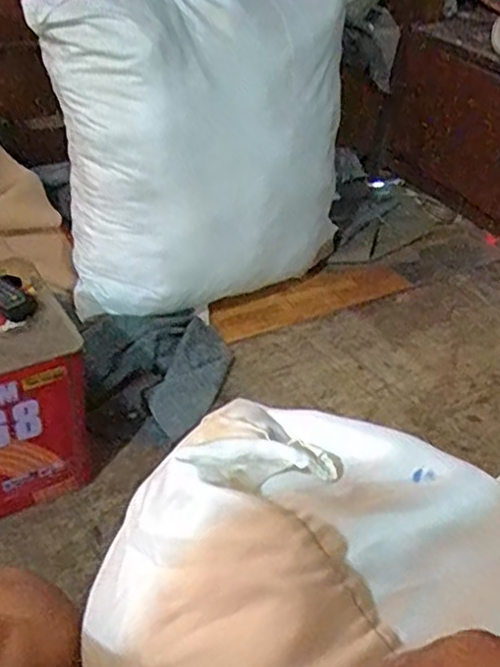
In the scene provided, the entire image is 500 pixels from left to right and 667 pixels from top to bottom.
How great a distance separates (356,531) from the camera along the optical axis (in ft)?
0.896

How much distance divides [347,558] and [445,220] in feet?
5.216

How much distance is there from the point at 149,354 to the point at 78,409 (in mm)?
236

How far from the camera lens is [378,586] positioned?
10.60 inches

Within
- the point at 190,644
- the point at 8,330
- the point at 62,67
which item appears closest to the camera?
the point at 190,644

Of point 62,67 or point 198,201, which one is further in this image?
point 198,201

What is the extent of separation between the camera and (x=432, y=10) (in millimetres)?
1794

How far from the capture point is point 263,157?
44.76 inches

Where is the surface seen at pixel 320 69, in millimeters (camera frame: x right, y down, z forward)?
(133, -494, 1274)

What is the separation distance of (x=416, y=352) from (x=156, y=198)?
57.6cm

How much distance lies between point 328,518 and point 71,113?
989mm

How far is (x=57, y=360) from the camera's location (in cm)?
85.7

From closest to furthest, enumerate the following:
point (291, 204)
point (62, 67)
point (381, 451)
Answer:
point (381, 451) → point (62, 67) → point (291, 204)

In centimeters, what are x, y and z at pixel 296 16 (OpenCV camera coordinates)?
(8.3, -56.6, 121.7)

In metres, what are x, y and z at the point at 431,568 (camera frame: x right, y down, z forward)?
(0.078, 0.101, 0.287)

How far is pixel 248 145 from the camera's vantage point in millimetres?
1114

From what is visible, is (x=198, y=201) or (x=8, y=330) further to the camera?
(x=198, y=201)

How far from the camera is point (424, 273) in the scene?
151.0cm

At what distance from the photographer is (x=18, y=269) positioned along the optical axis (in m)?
0.970

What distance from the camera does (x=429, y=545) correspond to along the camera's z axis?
0.292m

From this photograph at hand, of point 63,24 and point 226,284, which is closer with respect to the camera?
point 63,24

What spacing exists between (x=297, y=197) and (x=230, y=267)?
18.4 centimetres

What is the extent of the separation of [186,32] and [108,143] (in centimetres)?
22.0
